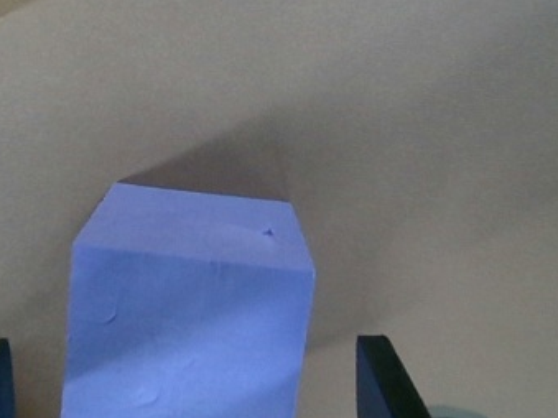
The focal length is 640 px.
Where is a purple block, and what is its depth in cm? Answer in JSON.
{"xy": [191, 295], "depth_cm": 15.6}
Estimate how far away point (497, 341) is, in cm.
22.0
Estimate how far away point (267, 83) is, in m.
0.206
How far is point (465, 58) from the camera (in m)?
0.204
